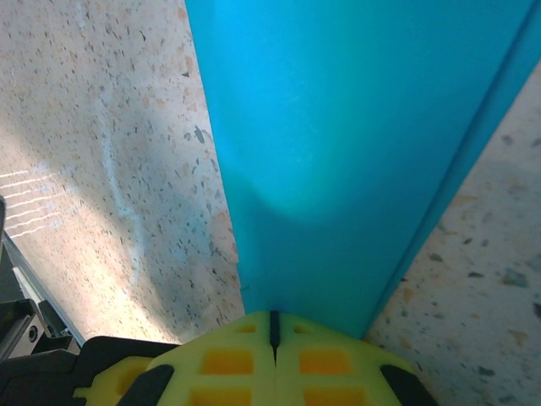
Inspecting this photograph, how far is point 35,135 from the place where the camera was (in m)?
0.212

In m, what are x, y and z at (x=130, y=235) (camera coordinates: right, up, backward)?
(-0.065, -0.013, -0.153)

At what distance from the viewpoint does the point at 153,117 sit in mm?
106

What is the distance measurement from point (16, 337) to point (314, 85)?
0.129 meters

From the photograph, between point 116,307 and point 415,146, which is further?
point 116,307

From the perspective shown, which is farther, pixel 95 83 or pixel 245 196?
pixel 95 83

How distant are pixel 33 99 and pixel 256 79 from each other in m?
0.181

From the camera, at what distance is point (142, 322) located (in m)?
0.185

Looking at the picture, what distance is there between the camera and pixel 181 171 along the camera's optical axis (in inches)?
4.13

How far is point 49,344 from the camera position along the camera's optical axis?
0.133 m

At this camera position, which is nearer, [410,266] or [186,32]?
[410,266]

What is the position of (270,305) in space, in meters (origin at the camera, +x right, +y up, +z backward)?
(0.000, -0.028, -0.093)

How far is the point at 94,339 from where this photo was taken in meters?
0.106

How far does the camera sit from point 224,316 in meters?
0.117

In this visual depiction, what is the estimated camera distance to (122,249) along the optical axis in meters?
0.166

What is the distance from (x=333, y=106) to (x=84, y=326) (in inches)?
13.62

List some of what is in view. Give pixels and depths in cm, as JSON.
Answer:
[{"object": "folded blue paper", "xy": [338, 127], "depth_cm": 6.1}]

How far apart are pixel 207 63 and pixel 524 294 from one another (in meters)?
0.079
